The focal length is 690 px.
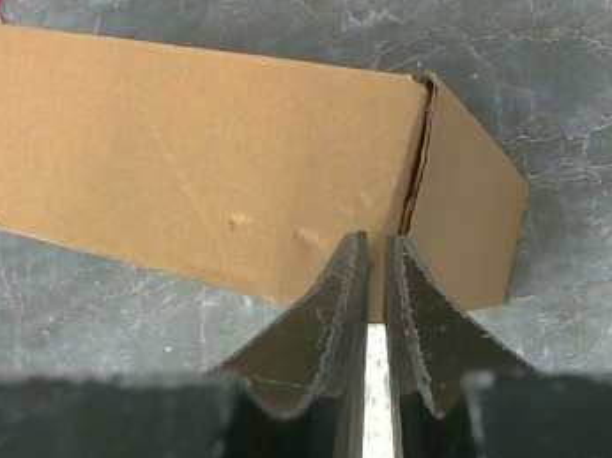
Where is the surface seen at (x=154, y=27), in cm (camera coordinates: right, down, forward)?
(-9.1, -12.2, 42.0)

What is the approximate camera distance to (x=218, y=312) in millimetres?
393

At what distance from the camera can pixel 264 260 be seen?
6.53 inches

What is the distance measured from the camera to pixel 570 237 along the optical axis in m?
0.314

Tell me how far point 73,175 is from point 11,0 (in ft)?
1.110

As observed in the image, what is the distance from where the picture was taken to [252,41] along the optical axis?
0.392m

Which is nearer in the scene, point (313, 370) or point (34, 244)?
point (313, 370)

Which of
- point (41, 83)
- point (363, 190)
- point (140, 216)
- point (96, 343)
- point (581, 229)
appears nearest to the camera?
point (363, 190)

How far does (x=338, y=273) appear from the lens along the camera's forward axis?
4.75 inches

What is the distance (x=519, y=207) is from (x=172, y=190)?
181 millimetres

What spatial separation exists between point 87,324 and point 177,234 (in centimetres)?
27.7

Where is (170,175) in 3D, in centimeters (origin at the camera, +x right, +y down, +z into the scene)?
(-3.4, -1.4, 18.0)

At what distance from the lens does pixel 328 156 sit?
0.164 m

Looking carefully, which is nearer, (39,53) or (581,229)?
(39,53)

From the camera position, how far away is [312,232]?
0.162 meters

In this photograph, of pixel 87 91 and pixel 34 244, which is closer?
pixel 87 91

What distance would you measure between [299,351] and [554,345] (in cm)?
25.8

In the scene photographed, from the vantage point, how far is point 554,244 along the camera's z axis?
1.039ft

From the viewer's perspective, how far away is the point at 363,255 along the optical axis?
135mm

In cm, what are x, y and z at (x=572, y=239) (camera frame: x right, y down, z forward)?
(12.4, 0.5, 31.4)

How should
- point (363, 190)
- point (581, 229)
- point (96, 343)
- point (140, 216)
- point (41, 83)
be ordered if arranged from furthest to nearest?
point (96, 343)
point (581, 229)
point (41, 83)
point (140, 216)
point (363, 190)

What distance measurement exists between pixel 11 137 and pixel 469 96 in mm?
215

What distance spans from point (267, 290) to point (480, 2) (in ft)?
0.771
